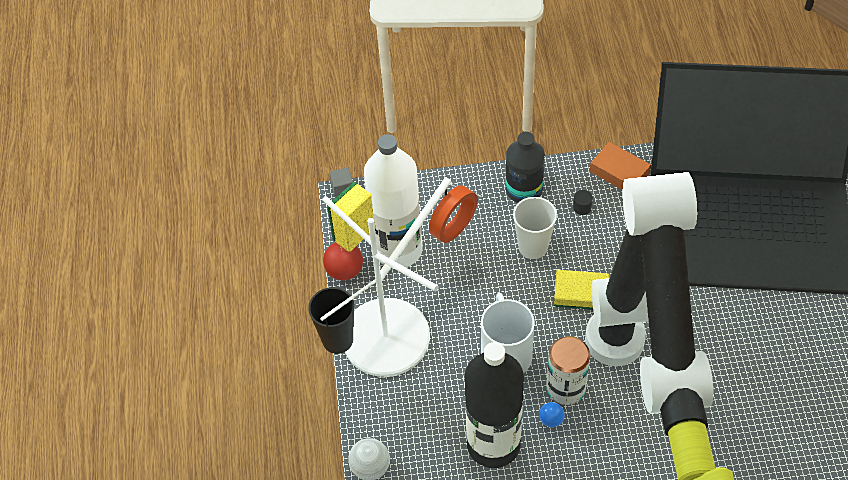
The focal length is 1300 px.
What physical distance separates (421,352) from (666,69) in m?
0.663

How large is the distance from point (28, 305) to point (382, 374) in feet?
5.042

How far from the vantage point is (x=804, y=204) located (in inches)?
92.30

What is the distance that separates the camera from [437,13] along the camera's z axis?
10.752ft

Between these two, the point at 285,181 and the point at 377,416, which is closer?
the point at 377,416

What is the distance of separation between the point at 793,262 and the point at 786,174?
0.185 meters

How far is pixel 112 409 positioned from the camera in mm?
3210

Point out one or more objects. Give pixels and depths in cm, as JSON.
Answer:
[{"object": "bottle", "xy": [524, 168], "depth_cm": 229.8}]

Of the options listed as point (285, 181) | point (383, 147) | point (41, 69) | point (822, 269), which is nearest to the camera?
point (383, 147)

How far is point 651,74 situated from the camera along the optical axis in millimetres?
3737

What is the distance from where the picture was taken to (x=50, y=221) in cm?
353.5

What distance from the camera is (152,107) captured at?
374.4cm

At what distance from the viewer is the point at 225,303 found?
11.046ft

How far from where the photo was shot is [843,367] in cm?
217.4

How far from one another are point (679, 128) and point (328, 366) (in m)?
1.255

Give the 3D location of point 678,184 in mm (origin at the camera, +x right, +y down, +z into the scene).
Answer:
(333, -73, 1699)

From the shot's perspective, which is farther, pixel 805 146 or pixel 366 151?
pixel 366 151

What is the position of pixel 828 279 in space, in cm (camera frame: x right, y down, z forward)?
(70.2, 6.9, 225.6)
